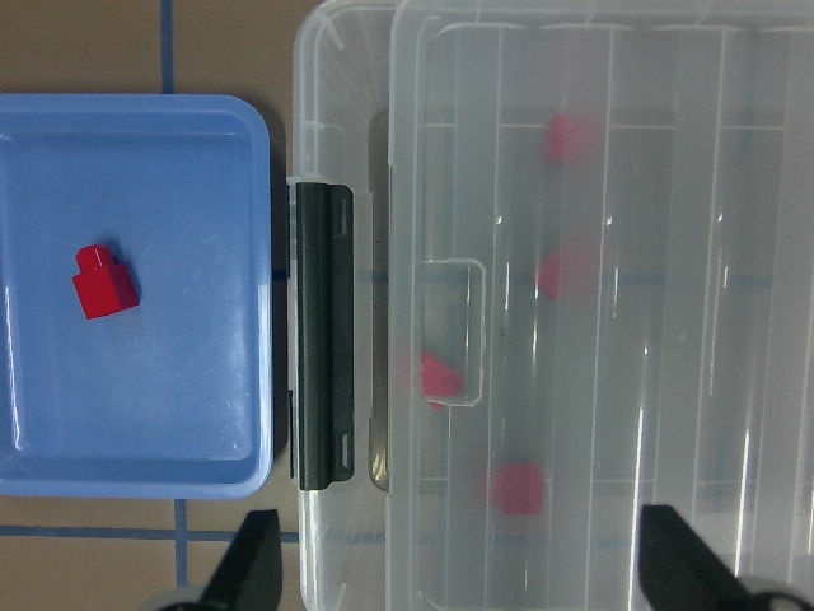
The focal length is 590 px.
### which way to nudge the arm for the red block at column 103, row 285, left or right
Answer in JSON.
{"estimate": "left"}

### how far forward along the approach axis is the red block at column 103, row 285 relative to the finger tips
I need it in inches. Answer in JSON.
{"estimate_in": 12.8}

